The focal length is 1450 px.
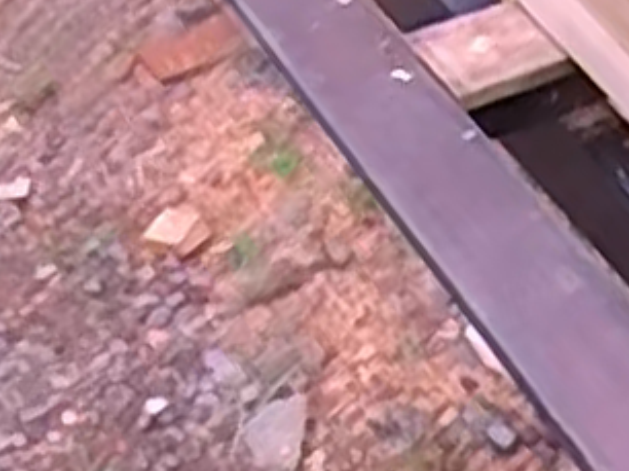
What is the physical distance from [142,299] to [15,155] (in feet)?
1.621

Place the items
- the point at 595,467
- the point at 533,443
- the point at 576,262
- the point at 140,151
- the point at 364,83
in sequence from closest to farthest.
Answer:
the point at 595,467, the point at 576,262, the point at 364,83, the point at 533,443, the point at 140,151

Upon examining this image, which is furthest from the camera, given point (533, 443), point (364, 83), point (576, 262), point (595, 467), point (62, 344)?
point (62, 344)

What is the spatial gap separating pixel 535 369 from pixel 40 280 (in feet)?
4.791

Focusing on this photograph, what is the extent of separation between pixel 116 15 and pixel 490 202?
6.482 feet

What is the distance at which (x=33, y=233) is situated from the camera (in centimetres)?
230.6

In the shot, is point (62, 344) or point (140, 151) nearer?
point (62, 344)

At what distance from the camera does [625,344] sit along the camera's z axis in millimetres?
859

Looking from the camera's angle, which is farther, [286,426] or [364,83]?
[286,426]

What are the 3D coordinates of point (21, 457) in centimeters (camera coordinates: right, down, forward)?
(-36.5, 27.8, 189.2)

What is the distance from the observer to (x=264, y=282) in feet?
7.131

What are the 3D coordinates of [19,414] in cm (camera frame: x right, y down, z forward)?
(-38.1, 23.2, 196.1)

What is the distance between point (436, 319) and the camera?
2047 millimetres

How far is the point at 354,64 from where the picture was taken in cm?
112.5

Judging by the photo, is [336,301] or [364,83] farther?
[336,301]

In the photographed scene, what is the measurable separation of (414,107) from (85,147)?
4.840 feet

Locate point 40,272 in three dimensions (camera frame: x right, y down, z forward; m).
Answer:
(-0.409, 0.054, 2.243)

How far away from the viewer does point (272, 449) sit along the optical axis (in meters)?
1.854

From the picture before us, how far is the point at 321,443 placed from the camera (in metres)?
1.859

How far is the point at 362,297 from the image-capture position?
2.116m

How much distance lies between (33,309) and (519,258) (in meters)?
1.333

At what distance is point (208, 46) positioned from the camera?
266.0 centimetres

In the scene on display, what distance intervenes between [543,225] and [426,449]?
0.948m
